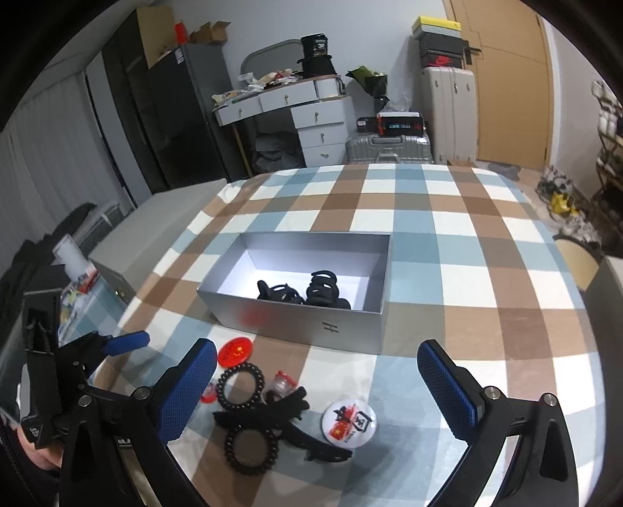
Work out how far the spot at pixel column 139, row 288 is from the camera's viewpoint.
370 millimetres
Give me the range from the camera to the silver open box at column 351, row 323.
177 millimetres
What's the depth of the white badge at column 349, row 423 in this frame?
157 millimetres
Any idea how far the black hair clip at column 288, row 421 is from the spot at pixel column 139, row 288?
394 millimetres
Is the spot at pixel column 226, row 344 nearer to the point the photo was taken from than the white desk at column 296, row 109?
yes
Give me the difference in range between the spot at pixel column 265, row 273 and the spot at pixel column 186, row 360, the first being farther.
229 millimetres
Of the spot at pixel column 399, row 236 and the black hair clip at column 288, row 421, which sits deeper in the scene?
the spot at pixel column 399, row 236
